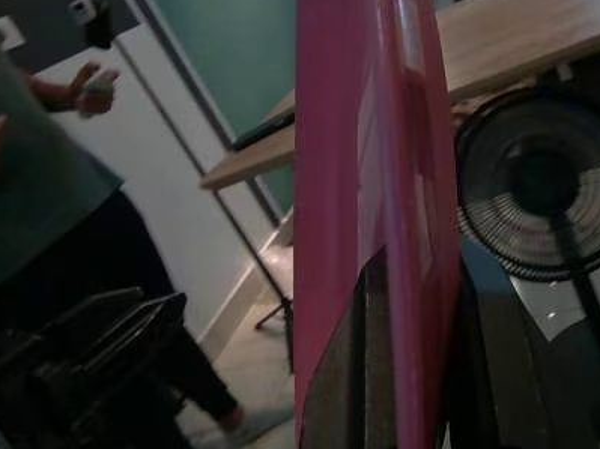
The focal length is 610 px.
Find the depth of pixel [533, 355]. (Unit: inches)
3.0 in
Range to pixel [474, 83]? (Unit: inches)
29.7 in
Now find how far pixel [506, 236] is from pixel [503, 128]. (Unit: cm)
18.0 cm
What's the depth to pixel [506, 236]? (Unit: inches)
39.4 in
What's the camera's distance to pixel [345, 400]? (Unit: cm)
7.2 cm
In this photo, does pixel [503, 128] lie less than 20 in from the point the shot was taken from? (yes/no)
no
